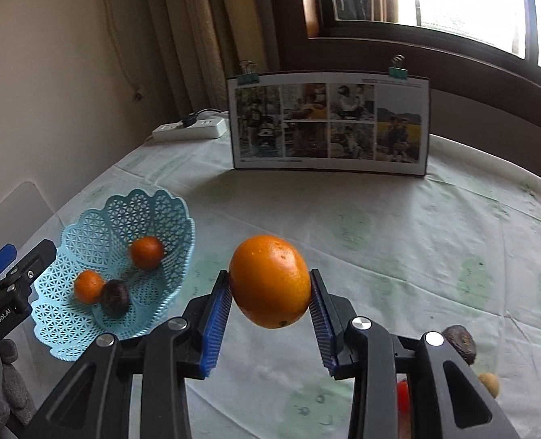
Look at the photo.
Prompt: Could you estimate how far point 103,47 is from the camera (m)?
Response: 0.522 m

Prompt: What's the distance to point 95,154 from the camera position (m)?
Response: 0.656 m

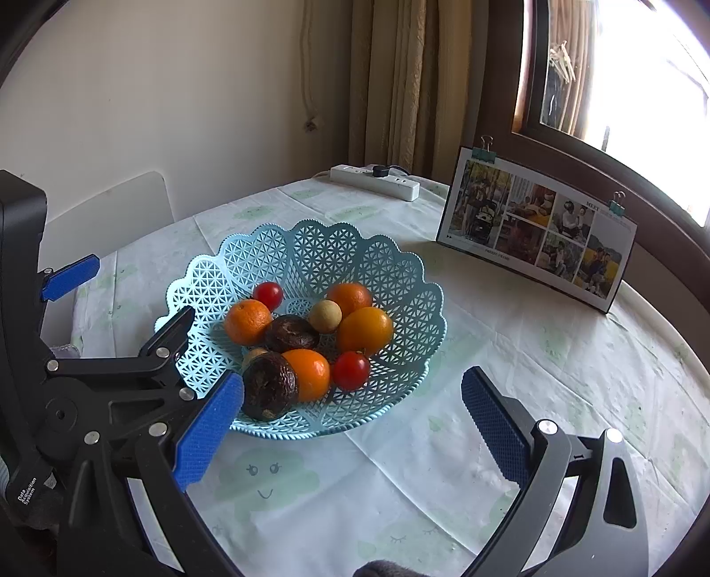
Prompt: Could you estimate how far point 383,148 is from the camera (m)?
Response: 0.765 m

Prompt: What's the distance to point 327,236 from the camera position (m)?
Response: 0.274 m

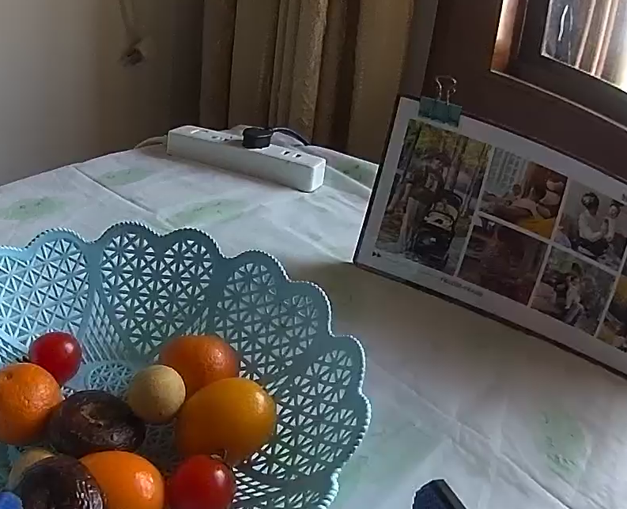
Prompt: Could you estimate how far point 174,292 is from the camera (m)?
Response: 0.267 m

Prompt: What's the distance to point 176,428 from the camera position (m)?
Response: 0.188 m

